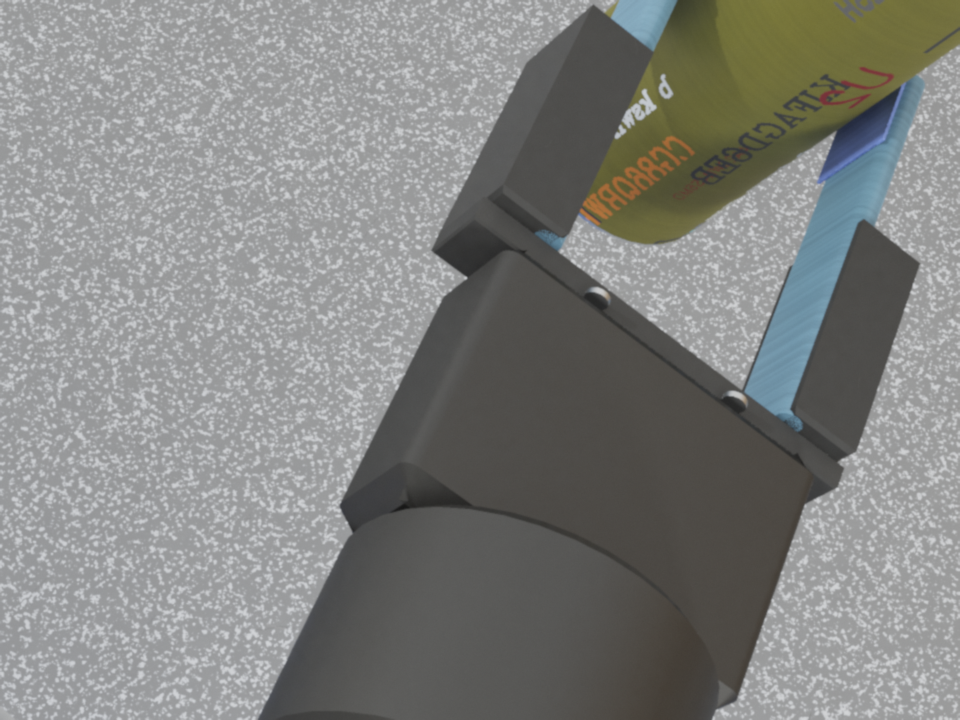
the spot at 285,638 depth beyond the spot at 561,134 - 116 centimeters
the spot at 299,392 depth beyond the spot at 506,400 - 131 centimeters
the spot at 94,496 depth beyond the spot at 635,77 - 120 centimeters
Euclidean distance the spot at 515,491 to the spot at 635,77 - 10 centimeters
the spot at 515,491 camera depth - 41 centimeters
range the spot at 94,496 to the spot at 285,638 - 18 centimeters
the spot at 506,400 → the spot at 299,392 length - 132 centimeters
